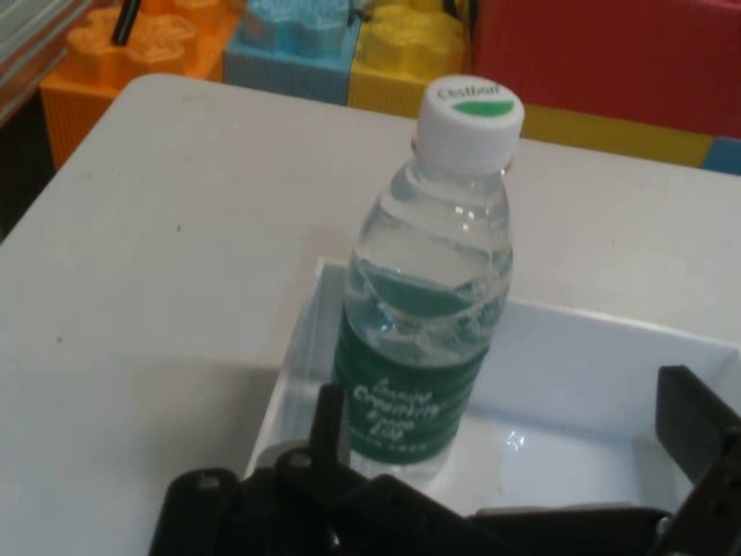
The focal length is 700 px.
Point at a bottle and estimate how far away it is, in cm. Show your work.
Pixel: (431, 265)
Edges: (352, 254), (504, 300)
Size in pixels = √((504 − 352)² + (300 − 254)²) = 159 px
True size ≈ 5.7 cm
Distance = focal length × true size ÷ size in pixels = 700 × 5.7 ÷ 159 = 25.1 cm
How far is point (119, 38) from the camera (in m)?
0.716
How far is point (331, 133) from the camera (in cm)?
54.9
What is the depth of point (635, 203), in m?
0.537
